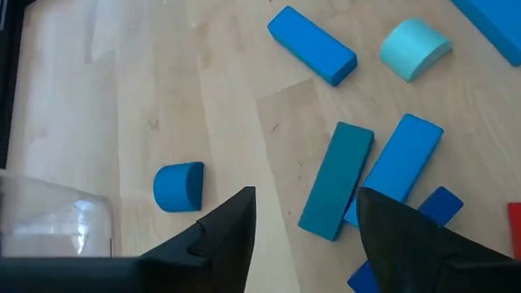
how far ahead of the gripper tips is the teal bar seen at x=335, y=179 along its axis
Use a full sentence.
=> Depth-wise, along the approach, the teal bar seen at x=335, y=179 lies in front of the fingers by 6.4 centimetres.
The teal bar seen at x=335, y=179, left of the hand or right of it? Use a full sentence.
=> To line up with the teal bar seen at x=335, y=179, the gripper must shift right.
